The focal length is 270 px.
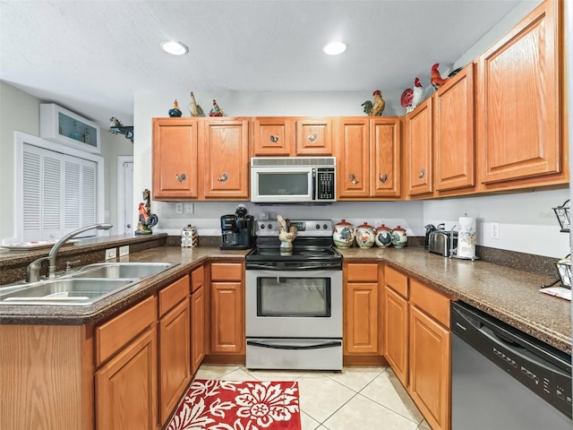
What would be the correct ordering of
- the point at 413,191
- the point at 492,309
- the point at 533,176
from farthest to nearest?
the point at 413,191, the point at 533,176, the point at 492,309

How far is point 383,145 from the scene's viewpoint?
249cm

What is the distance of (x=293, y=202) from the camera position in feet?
8.05

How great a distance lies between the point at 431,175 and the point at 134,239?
239 centimetres

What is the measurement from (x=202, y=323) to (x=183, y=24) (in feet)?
6.78

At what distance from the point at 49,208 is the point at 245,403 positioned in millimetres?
3433

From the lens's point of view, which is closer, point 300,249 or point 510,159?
point 510,159

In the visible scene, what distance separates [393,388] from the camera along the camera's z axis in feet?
6.24

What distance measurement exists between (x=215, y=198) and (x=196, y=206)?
0.41 metres

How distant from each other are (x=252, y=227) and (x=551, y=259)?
2048 millimetres

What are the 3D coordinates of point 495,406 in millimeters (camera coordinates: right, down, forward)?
(733, 670, 962)

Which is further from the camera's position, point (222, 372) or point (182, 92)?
point (182, 92)

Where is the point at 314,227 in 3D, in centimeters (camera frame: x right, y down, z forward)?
(28, 12, 268)

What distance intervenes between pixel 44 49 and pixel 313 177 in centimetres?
233

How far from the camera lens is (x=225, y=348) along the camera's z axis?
7.04 ft

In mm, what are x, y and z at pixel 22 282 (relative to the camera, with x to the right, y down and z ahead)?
(-1253, 321, 1305)

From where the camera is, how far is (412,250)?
246cm

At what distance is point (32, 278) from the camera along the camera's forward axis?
4.26 ft

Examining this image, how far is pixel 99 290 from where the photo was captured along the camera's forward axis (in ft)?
4.64

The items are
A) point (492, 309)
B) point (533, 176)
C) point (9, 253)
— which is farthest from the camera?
point (9, 253)

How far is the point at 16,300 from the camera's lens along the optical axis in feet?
3.24

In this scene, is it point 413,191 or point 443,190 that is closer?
point 443,190

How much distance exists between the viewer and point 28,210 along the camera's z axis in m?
3.11
